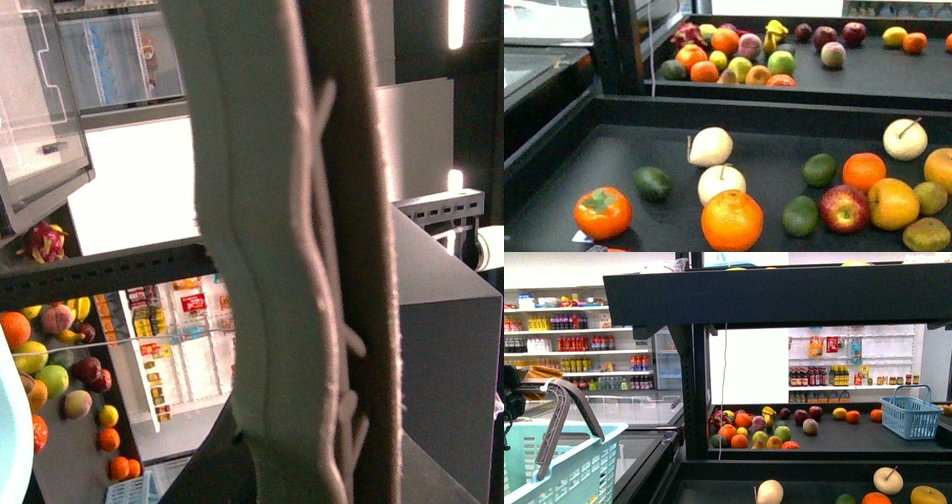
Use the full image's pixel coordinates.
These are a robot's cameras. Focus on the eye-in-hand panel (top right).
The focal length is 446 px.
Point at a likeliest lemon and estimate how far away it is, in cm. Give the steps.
Pixel: (894, 204)
Edges: (893, 179), (893, 230)
Apparent span = 230 - 179 = 51 px
Physical span: about 8.7 cm
Depth = focal length * physical span / apparent span = 446 * 8.7 / 51 = 76.1 cm
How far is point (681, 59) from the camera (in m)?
1.467
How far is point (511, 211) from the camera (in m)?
0.786
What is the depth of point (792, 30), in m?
2.013
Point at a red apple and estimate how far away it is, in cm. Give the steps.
Pixel: (845, 208)
Edges: (819, 208), (869, 208)
Apparent span = 869 - 819 = 50 px
Physical span: about 8.0 cm
Depth = focal length * physical span / apparent span = 446 * 8.0 / 50 = 71.4 cm
